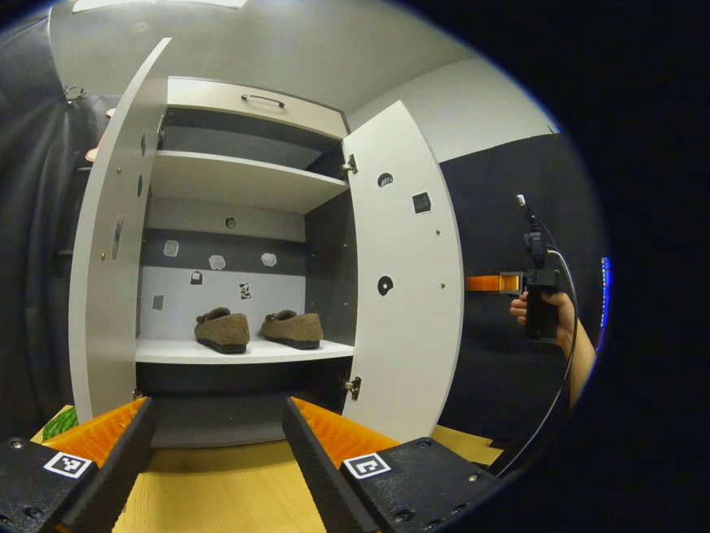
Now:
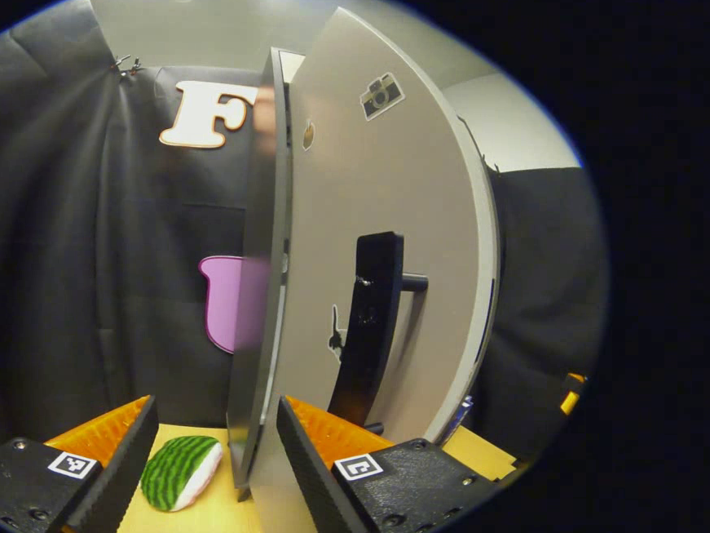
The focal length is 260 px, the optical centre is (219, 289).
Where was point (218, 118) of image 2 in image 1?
hidden
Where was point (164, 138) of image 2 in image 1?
[89, 156]
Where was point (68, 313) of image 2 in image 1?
[2, 288]
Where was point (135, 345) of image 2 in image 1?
[56, 326]
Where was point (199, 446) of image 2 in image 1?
hidden
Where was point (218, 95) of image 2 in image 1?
hidden
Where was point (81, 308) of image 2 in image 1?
[13, 287]
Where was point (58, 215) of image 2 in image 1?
[3, 212]
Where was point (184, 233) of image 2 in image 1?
hidden
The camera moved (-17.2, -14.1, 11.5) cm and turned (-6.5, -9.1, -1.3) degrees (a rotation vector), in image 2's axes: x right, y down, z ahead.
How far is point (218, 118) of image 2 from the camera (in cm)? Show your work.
In image 1: hidden, so can't triangulate
Depth ≈ 60.4 cm
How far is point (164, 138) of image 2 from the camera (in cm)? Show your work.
In image 1: (89, 156)
Lens distortion: too large to triangulate
Depth ≈ 61.2 cm
